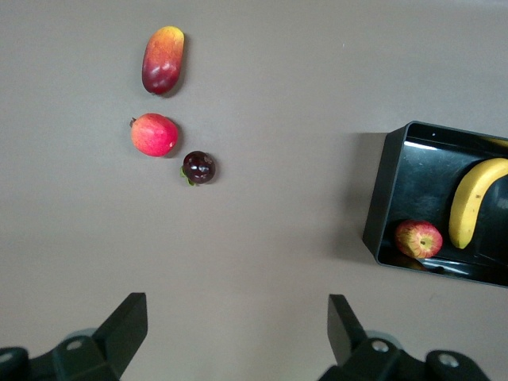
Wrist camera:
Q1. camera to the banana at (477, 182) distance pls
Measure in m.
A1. 0.552 m

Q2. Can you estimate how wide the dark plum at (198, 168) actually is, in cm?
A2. 6.2 cm

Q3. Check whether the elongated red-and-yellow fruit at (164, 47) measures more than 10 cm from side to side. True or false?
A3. false

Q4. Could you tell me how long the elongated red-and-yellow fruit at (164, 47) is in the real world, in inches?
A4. 4.6 in

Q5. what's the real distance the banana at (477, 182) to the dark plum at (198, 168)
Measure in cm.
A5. 50.3 cm

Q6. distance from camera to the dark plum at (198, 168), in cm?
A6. 55.0 cm

